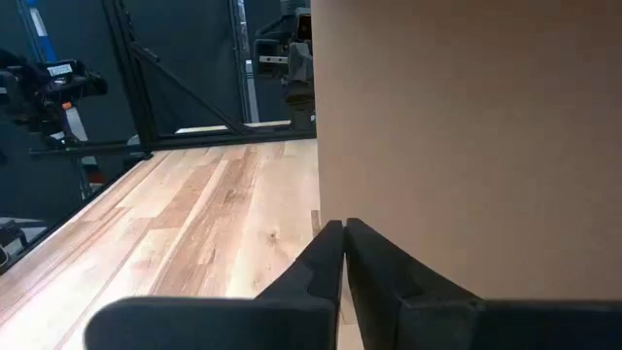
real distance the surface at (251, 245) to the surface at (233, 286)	2.8 in.
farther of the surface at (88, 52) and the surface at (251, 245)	The surface at (88, 52).
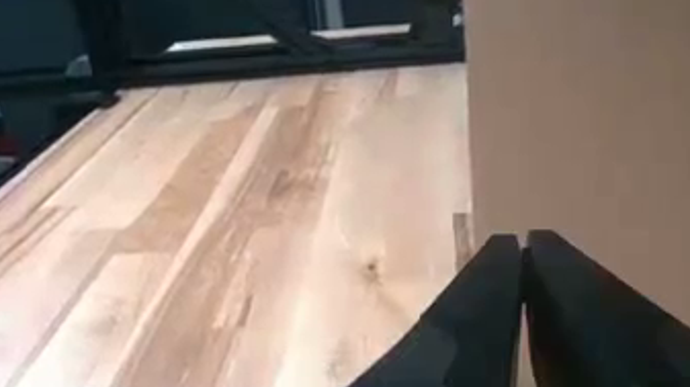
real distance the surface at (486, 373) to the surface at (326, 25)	30.5 in.
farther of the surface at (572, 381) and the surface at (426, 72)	The surface at (426, 72).
